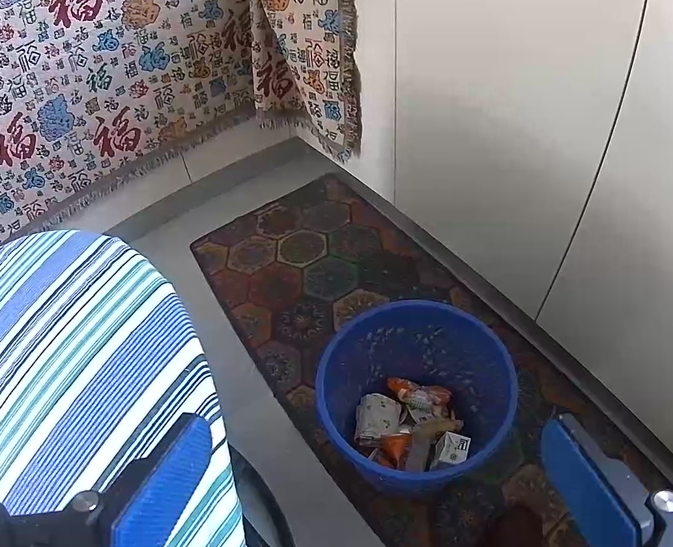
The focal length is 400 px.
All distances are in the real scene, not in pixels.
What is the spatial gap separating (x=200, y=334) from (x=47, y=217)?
522mm

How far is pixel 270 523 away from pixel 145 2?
1.063 metres

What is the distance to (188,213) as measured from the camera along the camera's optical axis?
1.136 metres

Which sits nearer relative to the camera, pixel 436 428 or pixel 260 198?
pixel 436 428

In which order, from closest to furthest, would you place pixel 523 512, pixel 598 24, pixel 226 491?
pixel 226 491
pixel 598 24
pixel 523 512

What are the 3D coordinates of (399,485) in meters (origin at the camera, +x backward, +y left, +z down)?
(-0.430, -0.073, 0.256)

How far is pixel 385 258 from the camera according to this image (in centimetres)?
94.1

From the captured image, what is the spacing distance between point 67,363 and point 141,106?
753mm

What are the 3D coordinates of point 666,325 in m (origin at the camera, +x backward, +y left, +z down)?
(-0.398, -0.441, 0.064)

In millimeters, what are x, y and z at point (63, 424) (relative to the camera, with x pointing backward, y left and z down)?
(-245, 220, 114)

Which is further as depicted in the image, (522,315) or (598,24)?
(522,315)

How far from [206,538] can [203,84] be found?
0.964 metres

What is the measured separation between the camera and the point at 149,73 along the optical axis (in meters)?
0.776

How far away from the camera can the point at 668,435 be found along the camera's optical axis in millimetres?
441

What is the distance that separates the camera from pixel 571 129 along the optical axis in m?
0.418

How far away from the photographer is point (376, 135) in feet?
2.671

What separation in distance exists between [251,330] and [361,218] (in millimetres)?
417

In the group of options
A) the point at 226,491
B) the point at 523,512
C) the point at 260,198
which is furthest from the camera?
the point at 260,198

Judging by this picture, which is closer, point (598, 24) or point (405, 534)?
point (598, 24)

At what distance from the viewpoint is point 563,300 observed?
57.1cm

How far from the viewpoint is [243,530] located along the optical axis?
202 mm

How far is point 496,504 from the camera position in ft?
1.754

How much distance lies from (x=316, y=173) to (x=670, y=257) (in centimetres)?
100.0
